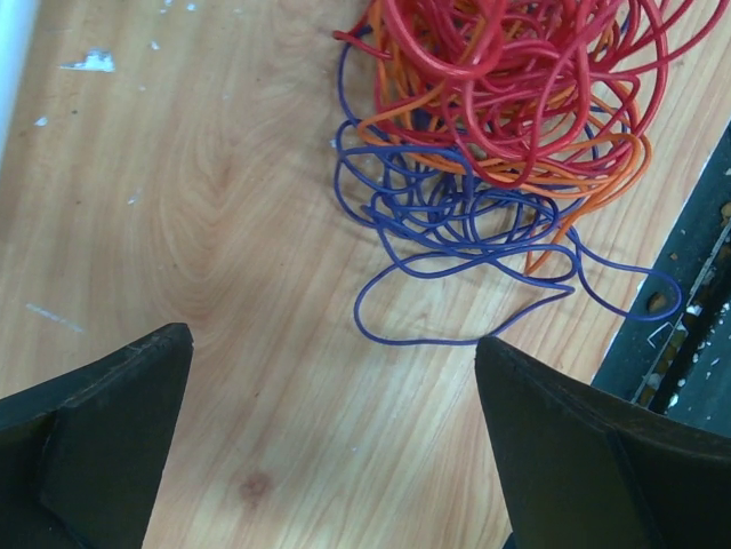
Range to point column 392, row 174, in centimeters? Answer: 18.5
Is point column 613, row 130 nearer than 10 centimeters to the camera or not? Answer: no
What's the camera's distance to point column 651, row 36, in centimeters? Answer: 17.0
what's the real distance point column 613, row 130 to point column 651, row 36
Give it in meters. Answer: 0.032
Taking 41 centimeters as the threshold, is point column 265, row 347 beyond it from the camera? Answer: no
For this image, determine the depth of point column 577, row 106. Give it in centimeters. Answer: 17.2
